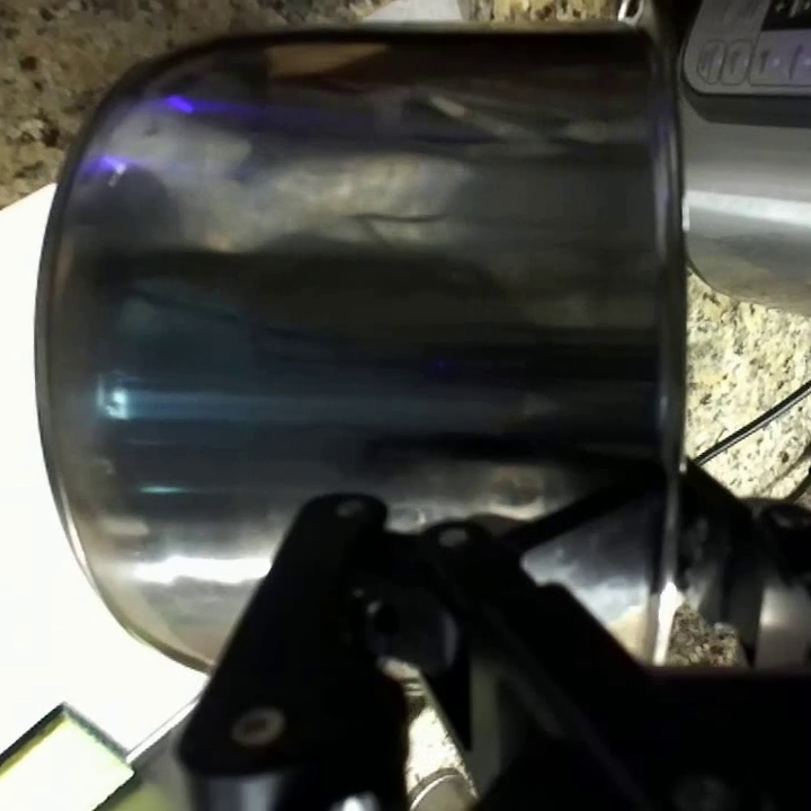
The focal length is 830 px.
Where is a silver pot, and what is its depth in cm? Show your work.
Position in the image: (362, 272)
Edge pixels: (37, 352), (682, 339)
Size in the image = √((682 − 37)² + (352 − 339)²) = 645 px
Physical size ≈ 11.5 cm
Depth = focal length × physical size ÷ size in the image = 830 × 11.5 ÷ 645 = 14.8 cm
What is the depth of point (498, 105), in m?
0.148
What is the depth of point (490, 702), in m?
0.096
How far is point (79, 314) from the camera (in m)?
0.147
